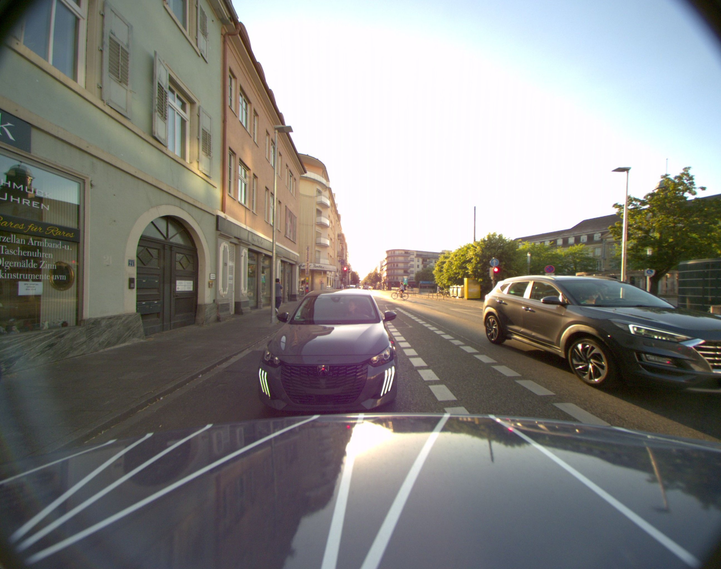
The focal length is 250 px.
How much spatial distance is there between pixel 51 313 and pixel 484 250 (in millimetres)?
29091

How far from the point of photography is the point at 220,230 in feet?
30.4

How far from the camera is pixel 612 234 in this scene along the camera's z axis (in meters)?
16.2

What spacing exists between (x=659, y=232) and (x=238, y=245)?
68.3 ft

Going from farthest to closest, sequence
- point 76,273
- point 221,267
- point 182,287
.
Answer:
point 221,267
point 182,287
point 76,273

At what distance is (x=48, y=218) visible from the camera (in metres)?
4.50

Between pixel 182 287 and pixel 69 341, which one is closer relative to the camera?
pixel 69 341

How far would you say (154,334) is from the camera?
6.72 metres

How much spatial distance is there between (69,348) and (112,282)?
1454mm

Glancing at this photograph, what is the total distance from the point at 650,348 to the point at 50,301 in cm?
936

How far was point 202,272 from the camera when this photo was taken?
842 centimetres

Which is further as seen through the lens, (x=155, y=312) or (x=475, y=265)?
(x=475, y=265)

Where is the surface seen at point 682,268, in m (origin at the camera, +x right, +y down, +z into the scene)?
(14.74, -0.87, 11.65)

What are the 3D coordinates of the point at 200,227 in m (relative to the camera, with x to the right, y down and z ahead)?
(-5.21, -1.92, 8.19)

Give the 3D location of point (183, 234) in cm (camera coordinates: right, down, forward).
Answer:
(-547, -162, 776)

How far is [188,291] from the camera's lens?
26.6 feet

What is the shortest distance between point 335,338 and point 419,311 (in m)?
12.4

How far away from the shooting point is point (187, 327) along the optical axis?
802 cm

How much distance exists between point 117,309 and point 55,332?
105 cm

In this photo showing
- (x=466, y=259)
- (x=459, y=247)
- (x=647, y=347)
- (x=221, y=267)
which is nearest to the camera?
(x=647, y=347)

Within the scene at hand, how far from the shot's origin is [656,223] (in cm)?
1454

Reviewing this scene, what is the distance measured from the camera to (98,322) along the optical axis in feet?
16.6

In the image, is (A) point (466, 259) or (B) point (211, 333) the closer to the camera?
(B) point (211, 333)
